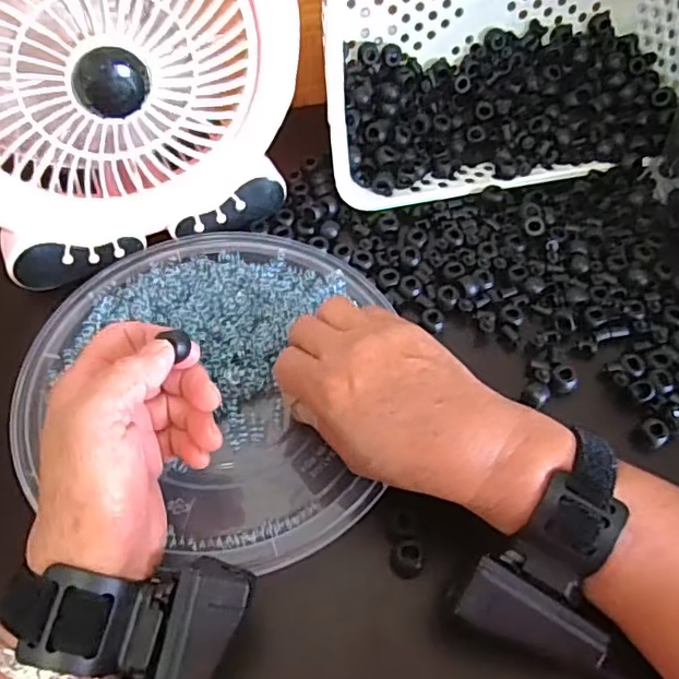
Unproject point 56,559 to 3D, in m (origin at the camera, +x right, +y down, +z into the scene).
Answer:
(-0.111, 0.086, 0.245)

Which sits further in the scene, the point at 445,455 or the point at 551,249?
the point at 551,249

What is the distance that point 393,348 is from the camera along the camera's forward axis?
1.059 feet

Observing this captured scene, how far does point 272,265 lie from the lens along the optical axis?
1.430 feet

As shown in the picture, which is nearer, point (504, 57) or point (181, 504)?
point (181, 504)

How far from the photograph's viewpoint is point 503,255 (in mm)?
456

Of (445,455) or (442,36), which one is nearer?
(445,455)

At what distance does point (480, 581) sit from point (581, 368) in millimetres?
182

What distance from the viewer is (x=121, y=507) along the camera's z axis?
253 millimetres

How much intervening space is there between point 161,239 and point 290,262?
0.320ft

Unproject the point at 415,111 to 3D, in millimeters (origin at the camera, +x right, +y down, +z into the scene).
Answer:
(62, -188, 511)

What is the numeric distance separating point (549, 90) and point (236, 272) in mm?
308

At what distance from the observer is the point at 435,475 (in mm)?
301

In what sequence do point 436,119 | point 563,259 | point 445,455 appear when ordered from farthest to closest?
point 436,119 → point 563,259 → point 445,455

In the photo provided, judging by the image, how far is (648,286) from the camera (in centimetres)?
44.7

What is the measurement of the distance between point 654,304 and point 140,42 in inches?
14.58

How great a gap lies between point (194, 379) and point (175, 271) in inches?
5.31

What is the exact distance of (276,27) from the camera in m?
0.392

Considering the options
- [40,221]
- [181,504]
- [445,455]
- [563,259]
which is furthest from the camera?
[563,259]

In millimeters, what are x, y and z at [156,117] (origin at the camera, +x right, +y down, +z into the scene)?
(-114, -138, 382)

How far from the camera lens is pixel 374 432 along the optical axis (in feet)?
0.998

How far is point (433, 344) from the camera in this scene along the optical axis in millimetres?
335

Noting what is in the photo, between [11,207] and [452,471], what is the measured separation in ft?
1.021
